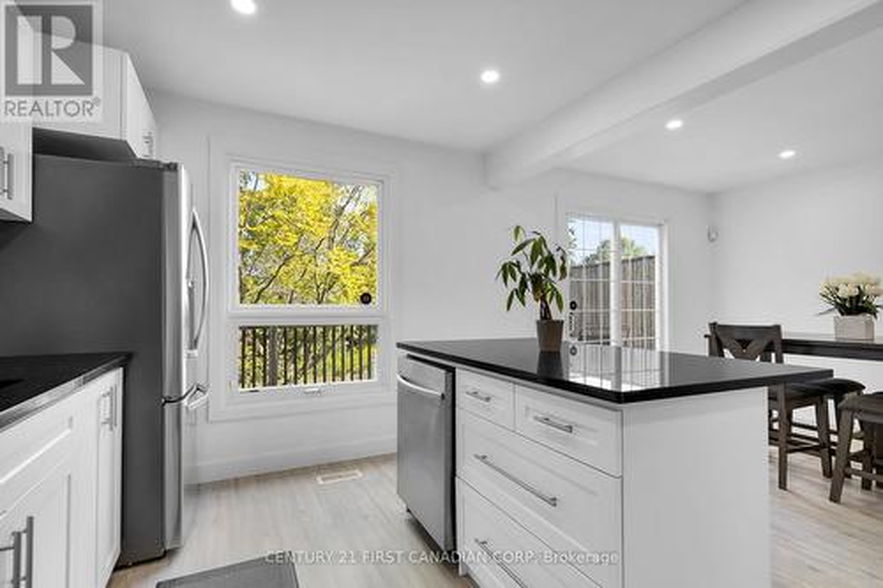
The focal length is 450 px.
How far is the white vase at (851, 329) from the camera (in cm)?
292.8
